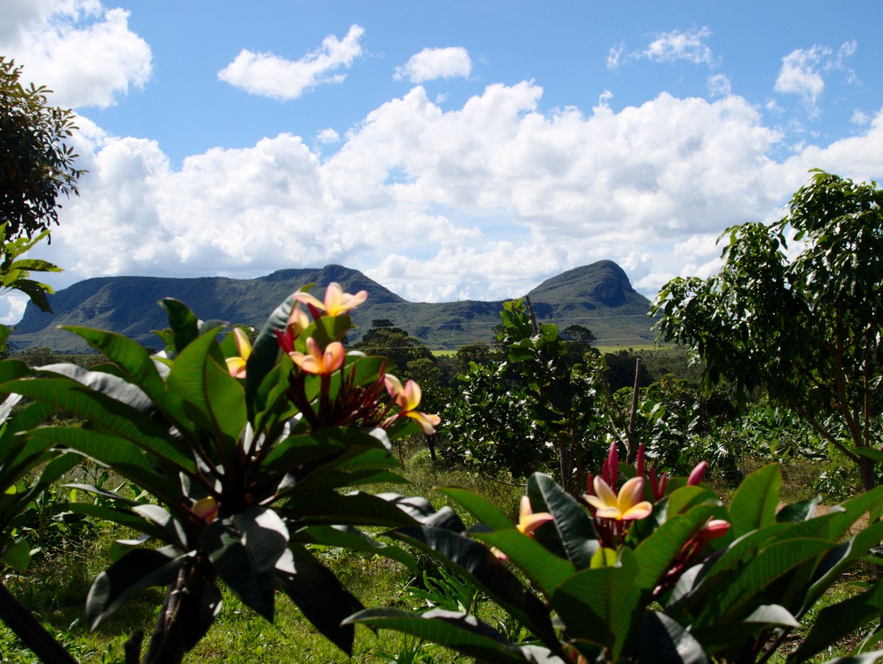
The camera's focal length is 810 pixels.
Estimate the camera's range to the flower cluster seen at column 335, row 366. Approximately 96.2 cm
